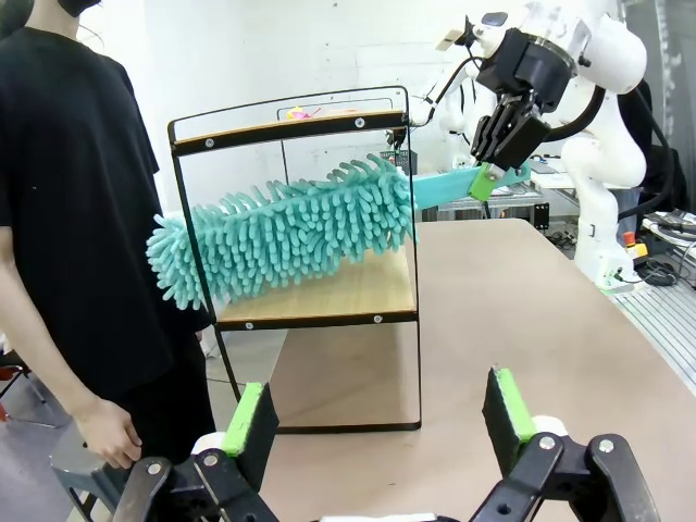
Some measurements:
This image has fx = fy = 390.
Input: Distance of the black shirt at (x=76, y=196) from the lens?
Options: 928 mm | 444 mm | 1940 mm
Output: 444 mm
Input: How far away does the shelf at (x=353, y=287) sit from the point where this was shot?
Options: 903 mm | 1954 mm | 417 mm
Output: 417 mm
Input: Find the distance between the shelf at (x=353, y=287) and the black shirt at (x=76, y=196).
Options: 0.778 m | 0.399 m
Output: 0.399 m
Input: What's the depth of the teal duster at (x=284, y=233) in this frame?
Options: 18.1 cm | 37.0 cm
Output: 37.0 cm
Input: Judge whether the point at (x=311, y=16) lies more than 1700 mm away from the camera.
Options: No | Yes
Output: Yes
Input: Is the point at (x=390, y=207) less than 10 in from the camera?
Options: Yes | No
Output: No
